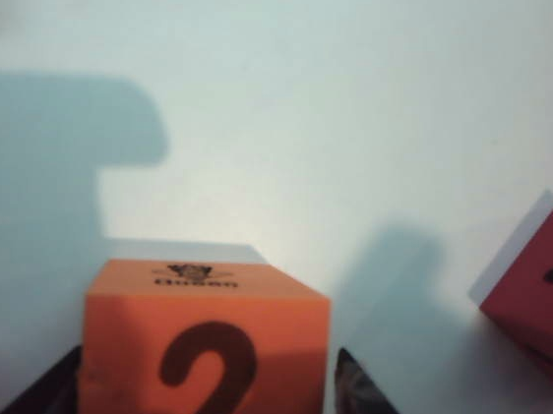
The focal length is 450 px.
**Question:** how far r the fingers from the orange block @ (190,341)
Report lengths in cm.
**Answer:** About 1.2 cm

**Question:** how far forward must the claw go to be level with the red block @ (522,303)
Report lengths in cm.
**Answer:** About 4.7 cm

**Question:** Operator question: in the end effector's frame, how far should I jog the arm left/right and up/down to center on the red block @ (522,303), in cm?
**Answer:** 9.7 cm right, 2.6 cm down

